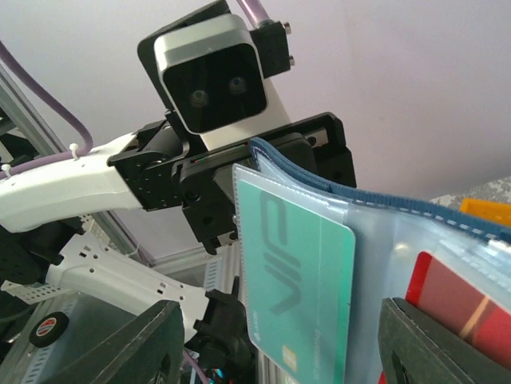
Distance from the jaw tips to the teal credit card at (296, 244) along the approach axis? That'd be 19 millimetres.
